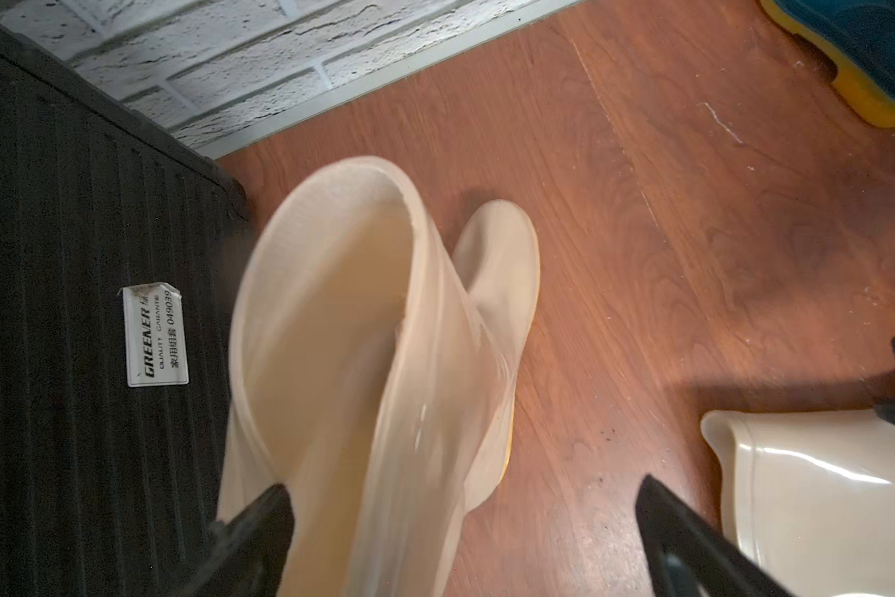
The black case at pixel (103, 209) is the target; the vertical direction the white label at pixel (151, 302) needs to travel in the image is up.
Compared with the white label at pixel (151, 302), the jaws are further to the right in the image.
the way the black case at pixel (103, 209) has to move sideways to be horizontally centred in the shot: right.
